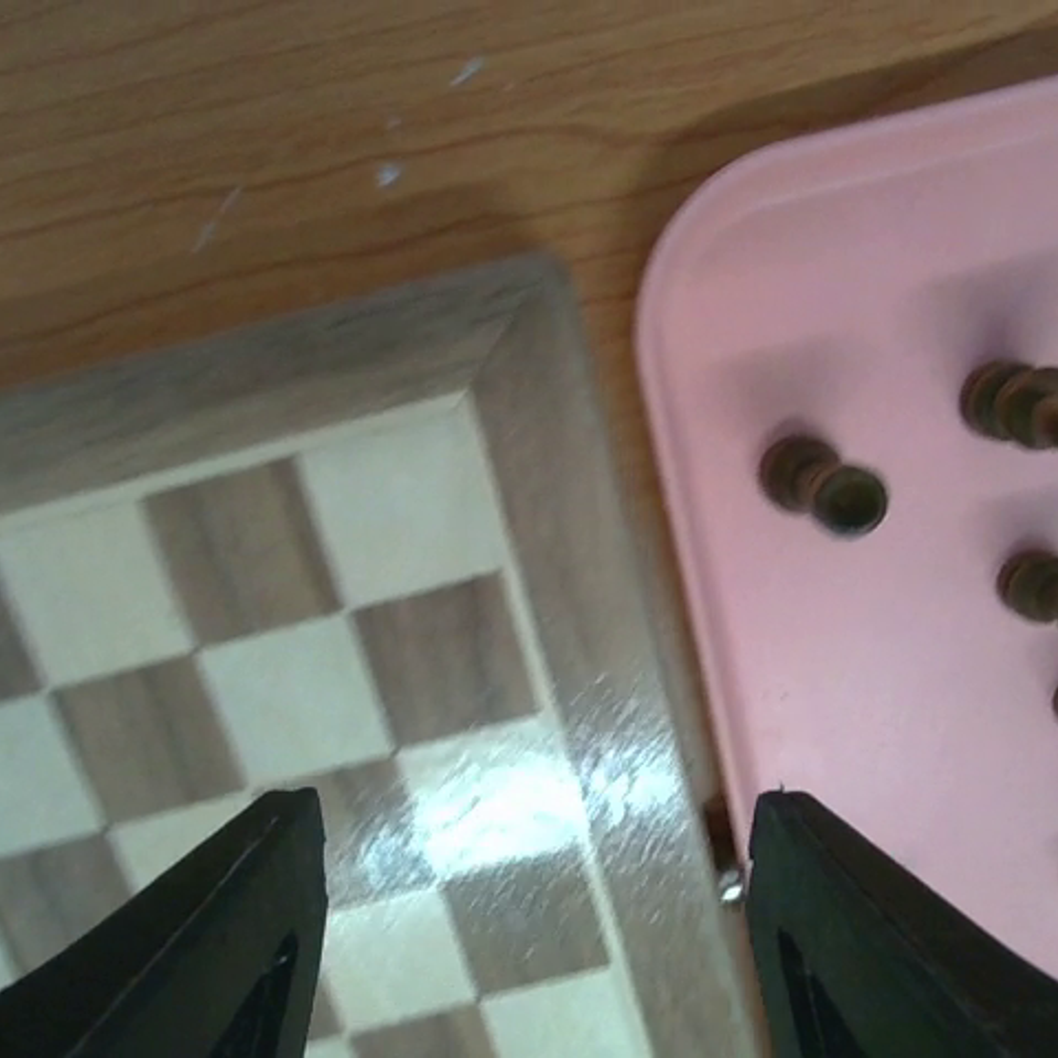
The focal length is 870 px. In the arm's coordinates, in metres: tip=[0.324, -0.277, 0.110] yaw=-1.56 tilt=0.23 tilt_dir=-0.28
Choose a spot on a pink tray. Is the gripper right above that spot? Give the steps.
Pink tray: at (834, 281)
Going straight down, the gripper lands at: (516, 633)
Gap right in the picture ≈ 0.066 m
Gap up in the picture ≈ 0.066 m
Picture right, in the arm's axes = (cos(yaw), sin(yaw)) = (cos(-1.56), sin(-1.56)) = (0.011, -1.000)
Picture up, in the arm's axes = (-sin(yaw), cos(yaw)) = (1.000, 0.011)
Move = gap right × picture right + gap up × picture up = 0.066 × (0.011, -1.000) + 0.066 × (1.000, 0.011) = (0.067, -0.065) m
Target = tip + move = (0.324, -0.277) + (0.067, -0.065) = (0.391, -0.342) m
Length of the move = √(0.067² + (-0.065)²) = 0.093 m
Lined up (within 0.02 m)? 0.093 ≥ 0.02, so no
